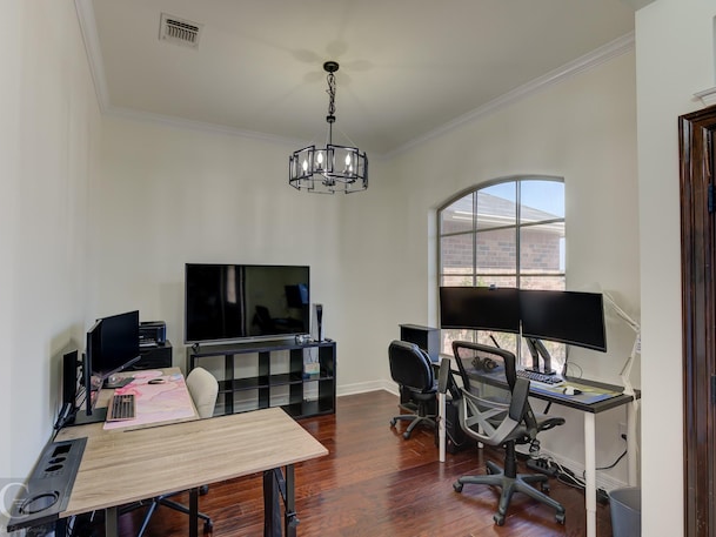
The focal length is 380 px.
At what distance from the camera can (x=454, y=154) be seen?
165 inches

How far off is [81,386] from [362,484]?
6.67ft

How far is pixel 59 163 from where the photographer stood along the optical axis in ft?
6.59

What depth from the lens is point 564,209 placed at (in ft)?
10.3

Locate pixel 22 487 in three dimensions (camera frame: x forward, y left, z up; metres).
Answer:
(1.34, 1.17, -0.76)

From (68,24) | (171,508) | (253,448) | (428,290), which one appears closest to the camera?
(253,448)

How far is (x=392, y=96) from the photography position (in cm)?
358

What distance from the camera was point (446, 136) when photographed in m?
4.32

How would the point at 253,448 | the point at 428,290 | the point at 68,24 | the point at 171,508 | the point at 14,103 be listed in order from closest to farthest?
the point at 14,103, the point at 253,448, the point at 68,24, the point at 171,508, the point at 428,290

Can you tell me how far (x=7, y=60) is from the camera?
1213mm

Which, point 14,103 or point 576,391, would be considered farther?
point 576,391

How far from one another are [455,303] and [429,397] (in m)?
0.93

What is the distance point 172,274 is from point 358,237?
2.31 meters

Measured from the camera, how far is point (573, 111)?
3039mm

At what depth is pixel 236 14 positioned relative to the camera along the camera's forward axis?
2450 mm

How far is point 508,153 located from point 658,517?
2.86 metres

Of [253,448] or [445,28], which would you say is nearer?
[253,448]

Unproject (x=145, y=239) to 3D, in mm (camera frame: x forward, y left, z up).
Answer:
(3981, 2207, 306)

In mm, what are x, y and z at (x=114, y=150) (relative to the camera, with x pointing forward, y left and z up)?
(3856, 2445, 1183)

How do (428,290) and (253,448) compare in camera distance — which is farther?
(428,290)

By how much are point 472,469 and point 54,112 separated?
11.8 feet

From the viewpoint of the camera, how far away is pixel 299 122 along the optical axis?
13.8ft

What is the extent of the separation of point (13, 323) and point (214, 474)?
888 millimetres
